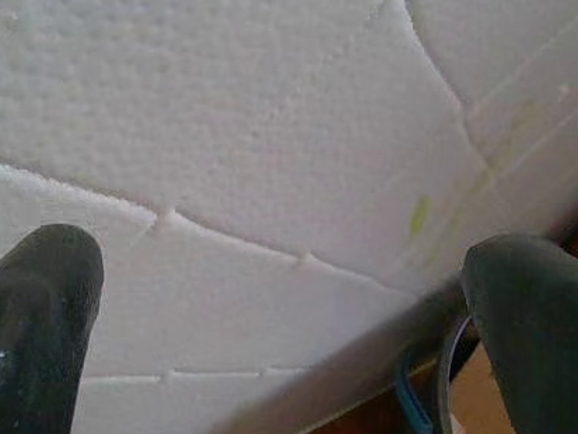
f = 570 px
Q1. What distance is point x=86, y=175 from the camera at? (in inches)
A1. About 6.4 in

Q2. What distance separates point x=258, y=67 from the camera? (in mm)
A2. About 169 mm

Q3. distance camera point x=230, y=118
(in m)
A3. About 0.178 m

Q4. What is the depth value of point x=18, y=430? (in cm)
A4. About 6.1 cm

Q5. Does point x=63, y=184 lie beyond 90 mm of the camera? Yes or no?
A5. Yes

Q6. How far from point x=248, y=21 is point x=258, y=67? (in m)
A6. About 0.017 m

